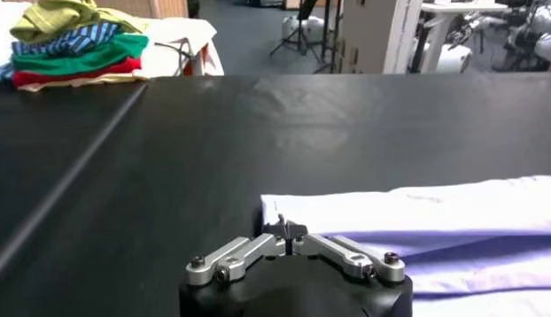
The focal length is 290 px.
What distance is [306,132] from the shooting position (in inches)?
16.61

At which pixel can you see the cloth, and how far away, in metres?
(415, 217), 0.267 metres

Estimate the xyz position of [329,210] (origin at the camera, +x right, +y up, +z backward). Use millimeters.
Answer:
(50, -48, -272)

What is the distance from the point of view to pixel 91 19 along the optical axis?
0.59 m

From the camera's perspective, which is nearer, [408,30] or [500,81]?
[500,81]

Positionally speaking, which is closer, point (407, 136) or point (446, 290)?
point (446, 290)

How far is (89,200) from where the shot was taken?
1.024 ft

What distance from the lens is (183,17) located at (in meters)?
2.29

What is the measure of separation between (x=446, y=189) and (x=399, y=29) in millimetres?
1129

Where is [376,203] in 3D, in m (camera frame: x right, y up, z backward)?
(0.094, -0.042, -0.271)

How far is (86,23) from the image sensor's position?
582mm

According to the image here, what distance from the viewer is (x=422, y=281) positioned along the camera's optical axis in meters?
0.25

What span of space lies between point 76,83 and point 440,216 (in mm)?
641

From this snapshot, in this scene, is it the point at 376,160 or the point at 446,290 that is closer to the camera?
the point at 446,290

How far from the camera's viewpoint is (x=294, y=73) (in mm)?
2820

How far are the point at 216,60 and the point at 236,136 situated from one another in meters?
0.84

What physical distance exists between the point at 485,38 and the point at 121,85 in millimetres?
4485

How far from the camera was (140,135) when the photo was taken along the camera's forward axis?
0.42 metres
